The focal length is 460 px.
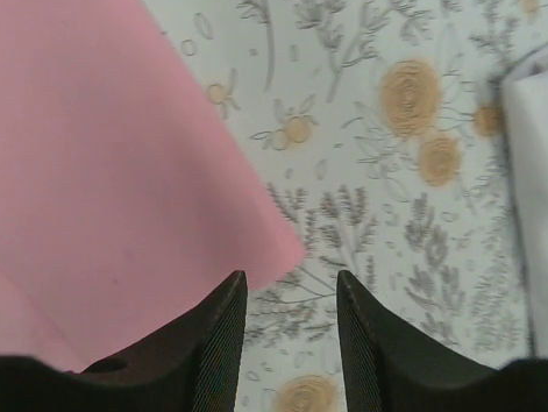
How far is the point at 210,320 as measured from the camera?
10.0cm

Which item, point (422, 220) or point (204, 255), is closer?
point (204, 255)

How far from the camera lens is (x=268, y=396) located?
252mm

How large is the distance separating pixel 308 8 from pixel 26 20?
11.8 centimetres

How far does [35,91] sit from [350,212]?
156 millimetres

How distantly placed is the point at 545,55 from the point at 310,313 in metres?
0.20

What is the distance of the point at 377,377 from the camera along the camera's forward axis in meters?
0.07

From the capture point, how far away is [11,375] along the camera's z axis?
3.4 centimetres

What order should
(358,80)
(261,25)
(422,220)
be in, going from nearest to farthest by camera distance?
(261,25) < (358,80) < (422,220)

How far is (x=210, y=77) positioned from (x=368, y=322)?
146 millimetres

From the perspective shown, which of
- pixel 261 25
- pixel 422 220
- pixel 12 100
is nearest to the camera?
pixel 12 100

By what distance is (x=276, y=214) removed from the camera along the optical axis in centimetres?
23.1

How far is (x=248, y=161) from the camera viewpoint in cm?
22.0

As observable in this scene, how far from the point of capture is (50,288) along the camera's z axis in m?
0.20

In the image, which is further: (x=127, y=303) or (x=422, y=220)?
(x=422, y=220)

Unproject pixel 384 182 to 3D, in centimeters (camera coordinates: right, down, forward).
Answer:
(6.0, -1.3, 24.7)

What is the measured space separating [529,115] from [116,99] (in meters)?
0.20

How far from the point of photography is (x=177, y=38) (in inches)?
7.84

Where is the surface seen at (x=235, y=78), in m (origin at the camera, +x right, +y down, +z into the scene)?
(-0.017, -0.058, 0.210)

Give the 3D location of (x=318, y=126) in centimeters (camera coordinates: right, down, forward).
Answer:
(2.2, -3.9, 22.8)

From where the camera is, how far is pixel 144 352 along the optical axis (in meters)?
0.08

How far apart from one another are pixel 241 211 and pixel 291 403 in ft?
0.39
